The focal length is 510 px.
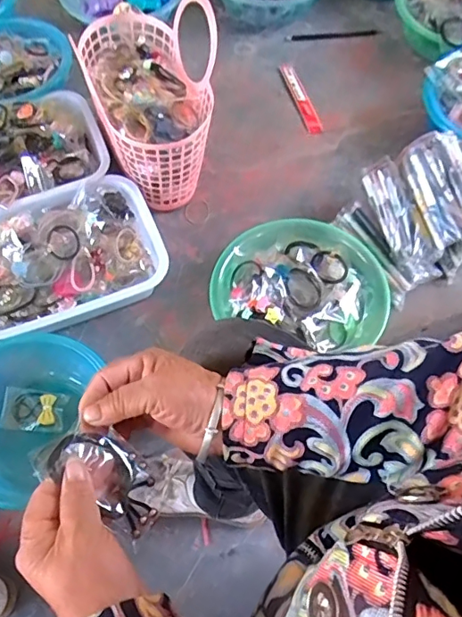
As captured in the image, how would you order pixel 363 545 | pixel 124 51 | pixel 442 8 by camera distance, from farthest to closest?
pixel 442 8 → pixel 124 51 → pixel 363 545

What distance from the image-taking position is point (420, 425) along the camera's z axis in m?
0.335

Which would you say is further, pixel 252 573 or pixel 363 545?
pixel 252 573

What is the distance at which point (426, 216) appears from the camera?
30.64 inches

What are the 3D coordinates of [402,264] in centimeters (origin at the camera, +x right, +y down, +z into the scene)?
(24.7, -5.8, 78.2)

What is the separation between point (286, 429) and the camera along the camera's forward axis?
0.338 m

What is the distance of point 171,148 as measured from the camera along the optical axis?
2.414 ft

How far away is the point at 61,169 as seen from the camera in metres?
0.831

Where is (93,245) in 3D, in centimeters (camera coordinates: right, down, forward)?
(-20.1, -8.7, 74.5)

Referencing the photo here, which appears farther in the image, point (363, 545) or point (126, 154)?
point (126, 154)

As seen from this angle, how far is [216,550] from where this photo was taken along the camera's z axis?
766 millimetres

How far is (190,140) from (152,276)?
0.195 m

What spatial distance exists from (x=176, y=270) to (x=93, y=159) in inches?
8.69

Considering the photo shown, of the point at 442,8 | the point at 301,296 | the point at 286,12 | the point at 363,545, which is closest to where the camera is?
the point at 363,545

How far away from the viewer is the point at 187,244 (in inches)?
32.98

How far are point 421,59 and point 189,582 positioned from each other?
3.387 ft

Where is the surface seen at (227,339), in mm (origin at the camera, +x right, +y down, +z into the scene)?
(-4, 28, 426)

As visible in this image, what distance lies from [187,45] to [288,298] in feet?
1.933

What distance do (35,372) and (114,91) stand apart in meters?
0.432

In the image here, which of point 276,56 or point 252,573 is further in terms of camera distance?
point 276,56

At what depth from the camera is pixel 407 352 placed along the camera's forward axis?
1.194 ft

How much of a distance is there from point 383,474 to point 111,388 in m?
0.201

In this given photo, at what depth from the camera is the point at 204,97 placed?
79.3cm
